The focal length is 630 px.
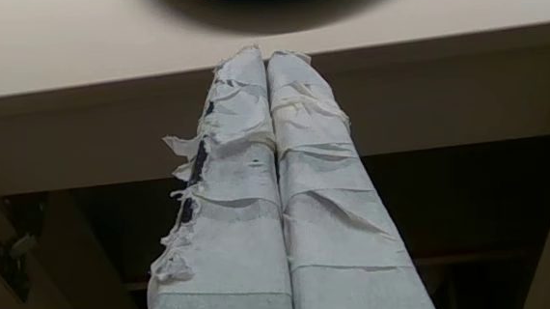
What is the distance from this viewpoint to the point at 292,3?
1.160 feet

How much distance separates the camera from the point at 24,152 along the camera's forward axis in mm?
378

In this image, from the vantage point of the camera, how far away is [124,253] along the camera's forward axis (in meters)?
0.718

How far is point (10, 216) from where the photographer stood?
0.442m

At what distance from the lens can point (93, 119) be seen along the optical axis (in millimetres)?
354

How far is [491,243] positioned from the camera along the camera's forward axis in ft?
2.296

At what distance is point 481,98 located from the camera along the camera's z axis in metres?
0.364

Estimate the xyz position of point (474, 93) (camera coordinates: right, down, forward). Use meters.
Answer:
(0.110, -0.035, 0.358)

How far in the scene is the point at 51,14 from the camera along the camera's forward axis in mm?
381

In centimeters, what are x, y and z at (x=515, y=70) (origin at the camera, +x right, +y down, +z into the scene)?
(12.9, -4.6, 34.8)

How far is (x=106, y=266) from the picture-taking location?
2.109 feet

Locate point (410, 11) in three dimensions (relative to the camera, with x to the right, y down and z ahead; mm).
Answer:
(71, -76, 333)
